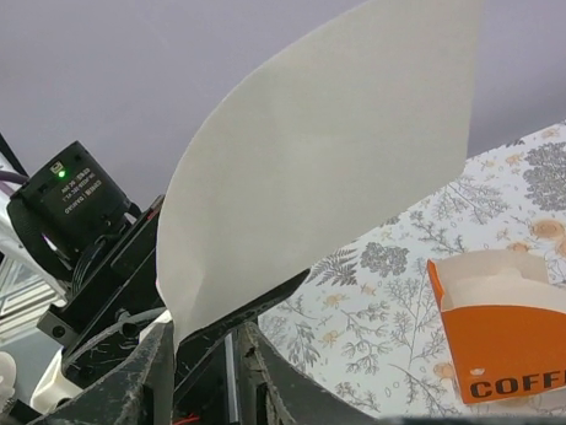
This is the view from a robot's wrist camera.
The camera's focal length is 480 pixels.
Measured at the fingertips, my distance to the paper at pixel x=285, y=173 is five centimetres.
